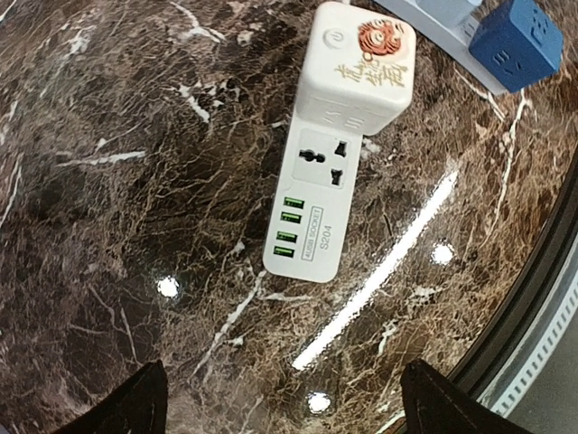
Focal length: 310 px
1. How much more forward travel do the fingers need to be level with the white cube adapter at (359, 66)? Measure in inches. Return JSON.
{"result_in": 3.6}
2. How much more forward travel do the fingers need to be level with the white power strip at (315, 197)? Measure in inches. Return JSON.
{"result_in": 4.7}
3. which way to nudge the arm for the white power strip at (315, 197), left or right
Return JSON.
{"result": "right"}
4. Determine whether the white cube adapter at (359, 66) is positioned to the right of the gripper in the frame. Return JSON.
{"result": true}
